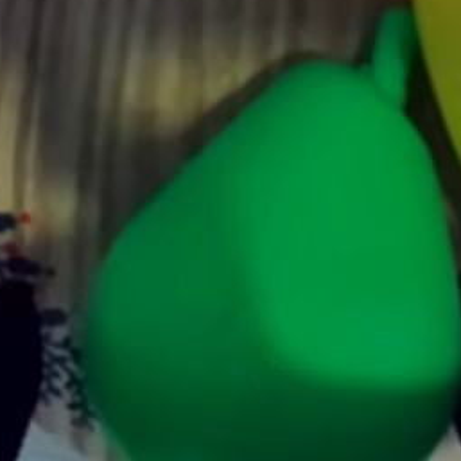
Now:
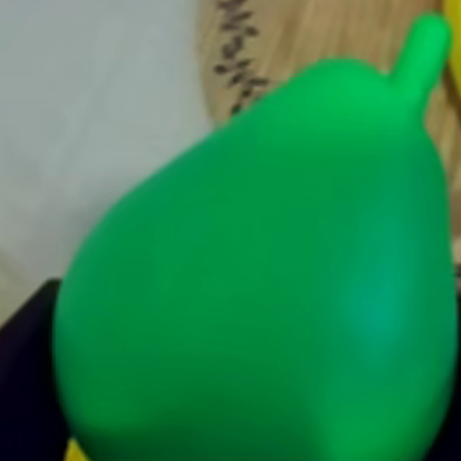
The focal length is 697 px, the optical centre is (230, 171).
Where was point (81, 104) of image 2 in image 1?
out of view
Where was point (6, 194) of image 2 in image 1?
out of view
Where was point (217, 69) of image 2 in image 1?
out of view
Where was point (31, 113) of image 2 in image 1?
out of view
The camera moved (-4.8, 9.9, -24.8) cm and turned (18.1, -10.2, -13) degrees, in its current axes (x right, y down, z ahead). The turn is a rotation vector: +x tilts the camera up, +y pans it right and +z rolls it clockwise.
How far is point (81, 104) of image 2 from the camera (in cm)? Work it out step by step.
In image 1: out of view, so can't triangulate
Depth ≈ 42.8 cm
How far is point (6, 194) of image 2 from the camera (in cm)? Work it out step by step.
In image 1: out of view, so can't triangulate
Depth ≈ 44.5 cm
